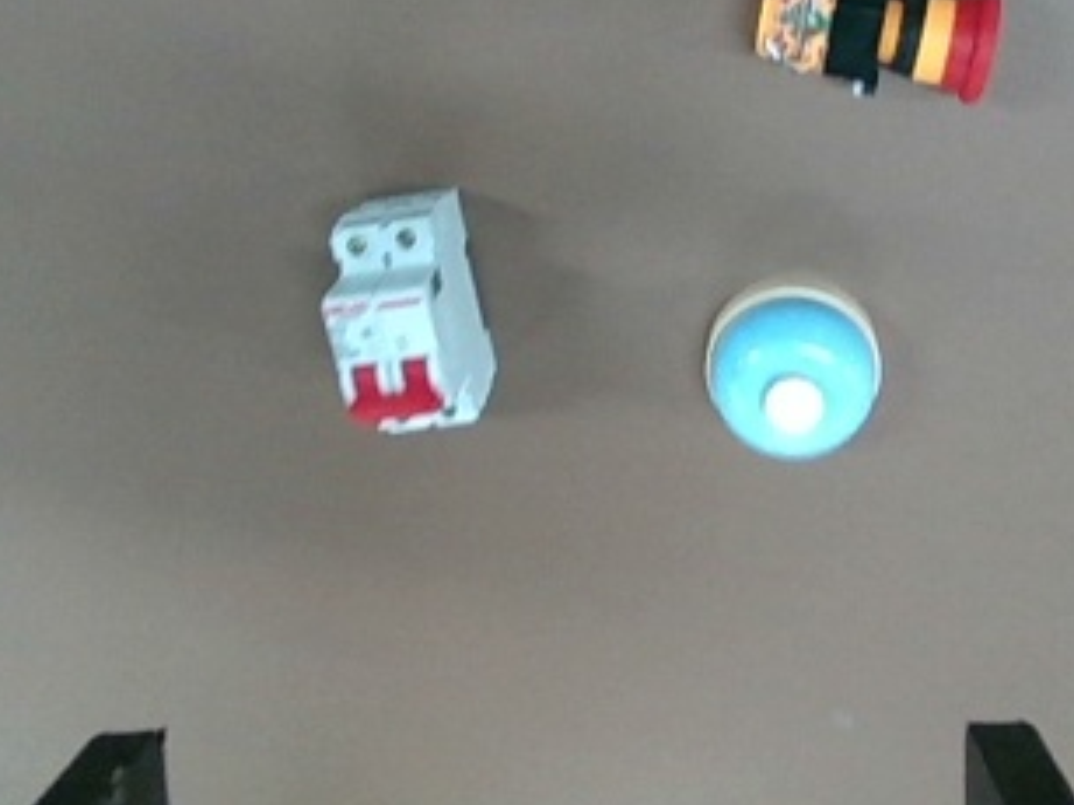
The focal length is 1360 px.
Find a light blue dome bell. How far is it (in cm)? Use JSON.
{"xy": [792, 372], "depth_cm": 47.5}
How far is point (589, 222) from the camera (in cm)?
49.6
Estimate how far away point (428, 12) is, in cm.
47.5
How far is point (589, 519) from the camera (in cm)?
53.6
